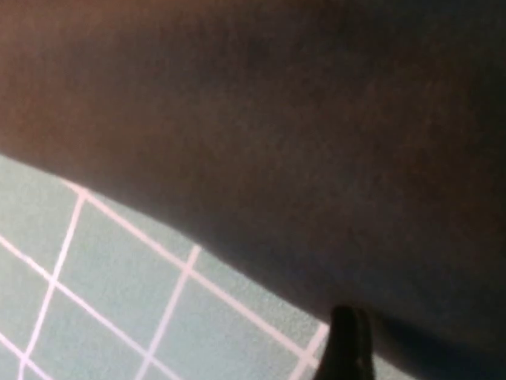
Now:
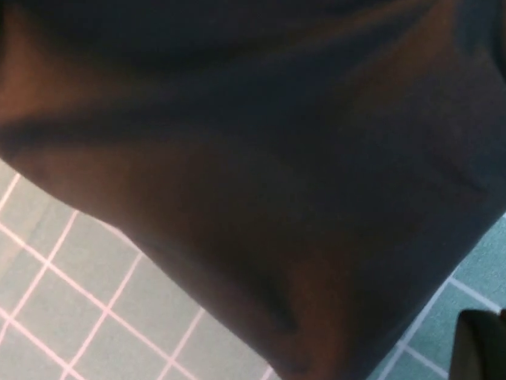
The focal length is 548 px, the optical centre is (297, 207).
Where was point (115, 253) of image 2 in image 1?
[47, 197]
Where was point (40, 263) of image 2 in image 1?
out of view
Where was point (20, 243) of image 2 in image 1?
out of view
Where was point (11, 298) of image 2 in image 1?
out of view
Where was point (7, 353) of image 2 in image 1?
out of view
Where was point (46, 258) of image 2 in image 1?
out of view
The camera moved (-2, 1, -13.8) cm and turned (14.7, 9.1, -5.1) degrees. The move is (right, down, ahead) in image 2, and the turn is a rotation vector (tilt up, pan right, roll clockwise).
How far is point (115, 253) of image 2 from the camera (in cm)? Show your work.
Match in image 1: (47, 197)
Lens distortion: small
With the camera's turn undone = (47, 197) rotated by (-14.7, -9.1, 5.1) degrees = (-80, 317)
Disparity in x = -80 - 115 = -195 px
Pixels from centre = -80 - 297 = -377 px
Depth = (focal length * move right - pixels from centre * move ahead) / disparity = (548 * (-2) - (-377) * (-13.8)) / (-195) = (-1096 - 5202.6) / (-195) = -6298.6 / (-195) = 32.3 cm
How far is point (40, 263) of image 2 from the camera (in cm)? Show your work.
Match in image 1: out of view, so can't triangulate
Depth: about 33.9 cm
